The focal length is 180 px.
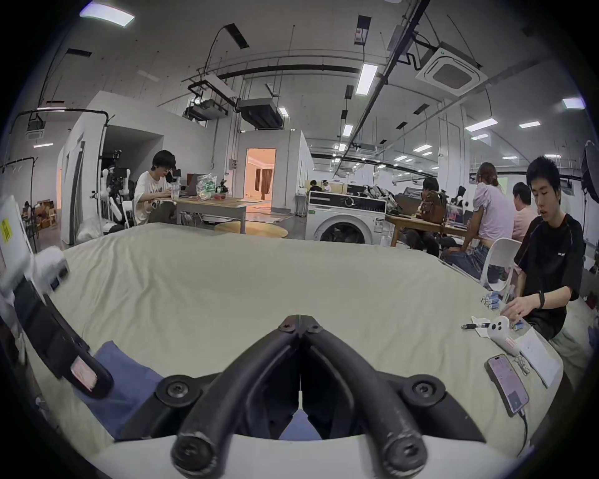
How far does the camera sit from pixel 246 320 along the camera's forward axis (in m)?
0.322

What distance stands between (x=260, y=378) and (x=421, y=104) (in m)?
8.411

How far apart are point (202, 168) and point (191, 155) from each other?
2.180 feet

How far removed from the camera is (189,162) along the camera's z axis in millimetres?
4455

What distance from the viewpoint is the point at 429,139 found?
517.1 centimetres

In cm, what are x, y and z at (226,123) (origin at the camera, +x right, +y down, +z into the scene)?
(-250.1, -402.6, 493.9)

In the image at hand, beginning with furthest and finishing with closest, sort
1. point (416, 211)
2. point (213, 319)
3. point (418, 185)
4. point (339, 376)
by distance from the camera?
point (418, 185) > point (416, 211) > point (213, 319) > point (339, 376)

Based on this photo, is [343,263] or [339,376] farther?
[343,263]

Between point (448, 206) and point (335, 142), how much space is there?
7.153 meters

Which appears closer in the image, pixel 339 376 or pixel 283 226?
pixel 339 376

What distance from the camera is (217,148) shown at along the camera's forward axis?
5178mm

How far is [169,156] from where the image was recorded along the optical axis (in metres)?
1.238

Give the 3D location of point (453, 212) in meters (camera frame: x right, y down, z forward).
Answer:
(1.276, -0.226, 1.097)

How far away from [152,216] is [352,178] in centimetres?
729.4

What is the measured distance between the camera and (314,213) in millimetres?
1280

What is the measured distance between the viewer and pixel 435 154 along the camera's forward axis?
17.364ft

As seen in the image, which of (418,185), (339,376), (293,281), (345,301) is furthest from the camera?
(418,185)

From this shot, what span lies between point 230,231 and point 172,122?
15.233 feet

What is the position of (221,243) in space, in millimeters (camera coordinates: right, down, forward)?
(-370, 17, 793)

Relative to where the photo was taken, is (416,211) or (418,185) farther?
(418,185)

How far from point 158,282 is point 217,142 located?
20.848ft

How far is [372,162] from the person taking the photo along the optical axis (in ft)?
22.588

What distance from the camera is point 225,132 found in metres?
5.037
